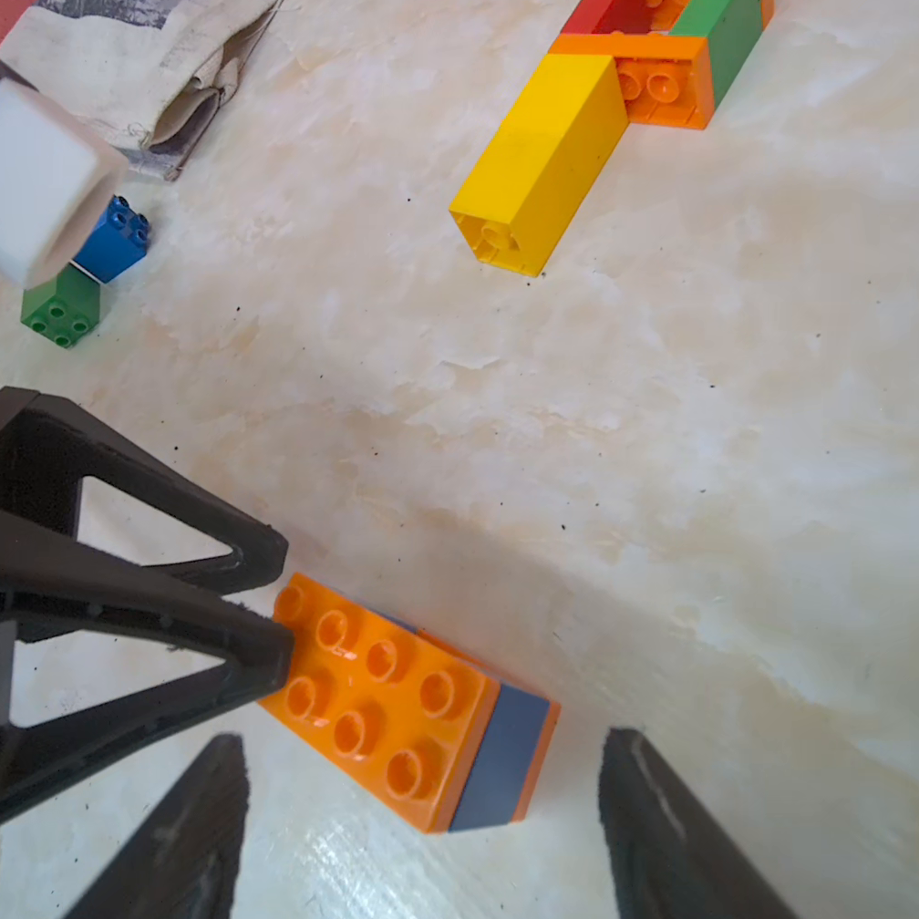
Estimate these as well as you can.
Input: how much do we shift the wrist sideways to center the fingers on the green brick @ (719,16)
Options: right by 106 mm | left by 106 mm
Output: right by 106 mm
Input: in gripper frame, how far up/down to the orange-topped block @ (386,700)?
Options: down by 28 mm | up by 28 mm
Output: down by 28 mm
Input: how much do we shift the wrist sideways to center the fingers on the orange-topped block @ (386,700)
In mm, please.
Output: Left by 8 mm
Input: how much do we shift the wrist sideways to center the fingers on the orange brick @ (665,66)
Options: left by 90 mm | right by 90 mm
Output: right by 90 mm
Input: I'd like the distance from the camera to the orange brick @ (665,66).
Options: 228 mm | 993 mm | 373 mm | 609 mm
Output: 228 mm
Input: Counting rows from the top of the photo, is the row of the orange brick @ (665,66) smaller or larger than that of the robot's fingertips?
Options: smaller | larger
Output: smaller
